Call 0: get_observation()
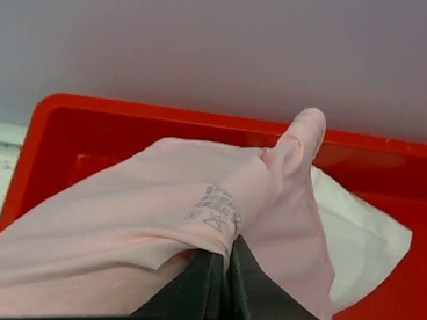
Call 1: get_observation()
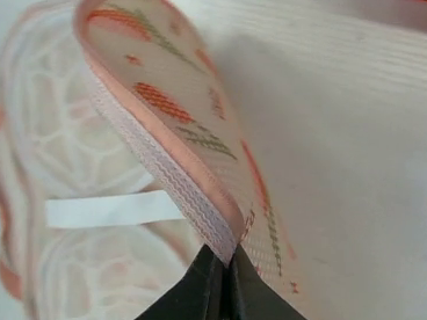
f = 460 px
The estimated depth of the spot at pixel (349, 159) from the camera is 290 millimeters.
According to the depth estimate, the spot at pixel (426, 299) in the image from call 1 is 282 millimeters from the camera.
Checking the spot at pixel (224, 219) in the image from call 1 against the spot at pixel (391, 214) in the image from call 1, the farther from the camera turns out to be the spot at pixel (391, 214) in the image from call 1.
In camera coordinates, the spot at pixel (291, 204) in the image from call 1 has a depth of 311 millimeters.
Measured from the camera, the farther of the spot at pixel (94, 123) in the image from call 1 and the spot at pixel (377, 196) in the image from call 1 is the spot at pixel (94, 123) in the image from call 1.
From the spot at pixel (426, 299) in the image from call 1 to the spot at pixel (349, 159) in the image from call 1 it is 102 millimeters.
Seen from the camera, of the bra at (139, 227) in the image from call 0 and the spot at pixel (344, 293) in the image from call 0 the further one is the spot at pixel (344, 293) in the image from call 0.
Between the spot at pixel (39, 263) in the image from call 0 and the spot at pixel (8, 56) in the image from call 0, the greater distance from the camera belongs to the spot at pixel (8, 56) in the image from call 0.
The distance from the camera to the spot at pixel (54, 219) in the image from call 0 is 152 millimeters.
